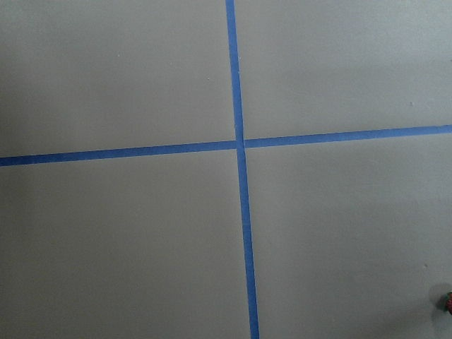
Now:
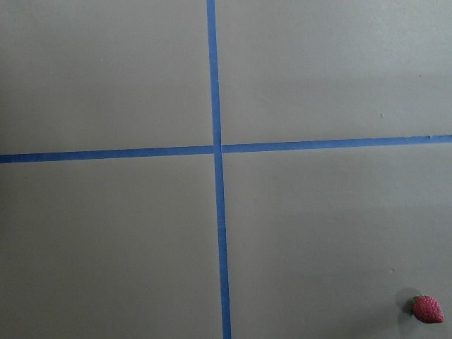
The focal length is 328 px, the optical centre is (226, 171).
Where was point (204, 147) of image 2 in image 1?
[226, 142]
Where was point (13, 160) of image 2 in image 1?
[33, 161]
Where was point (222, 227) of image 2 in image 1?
[247, 225]
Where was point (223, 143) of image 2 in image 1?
[246, 137]
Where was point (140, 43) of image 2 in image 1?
[157, 36]
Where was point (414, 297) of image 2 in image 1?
[449, 293]
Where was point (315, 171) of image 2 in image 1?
[342, 164]
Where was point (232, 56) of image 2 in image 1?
[253, 47]
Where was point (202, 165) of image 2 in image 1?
[224, 161]
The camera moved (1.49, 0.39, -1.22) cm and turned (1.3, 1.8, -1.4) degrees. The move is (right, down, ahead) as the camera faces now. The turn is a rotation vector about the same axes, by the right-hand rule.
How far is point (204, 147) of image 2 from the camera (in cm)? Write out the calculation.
In image 1: (226, 142)
Lens distortion: small
With the camera's turn undone = (226, 142) rotated by (-1.3, -1.8, 1.4) degrees = (216, 149)
Shift in x = 216 - 204 = 12 px
Pixels from centre = 216 - 226 = -10 px
Depth = (focal length * move right - pixels from centre * move ahead) / shift = (328 * 1.49 - (-10) * (-1.22)) / 12 = (488.72 - 12.2) / 12 = 476.52 / 12 = 39.7 cm
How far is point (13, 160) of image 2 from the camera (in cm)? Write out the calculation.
In image 1: (33, 161)
Lens distortion: small
With the camera's turn undone = (33, 161) rotated by (-1.3, -1.8, 1.4) degrees = (19, 163)
Shift in x = 19 - 13 = 6 px, too small to triangulate
Depth by eye ~ 38.3 cm
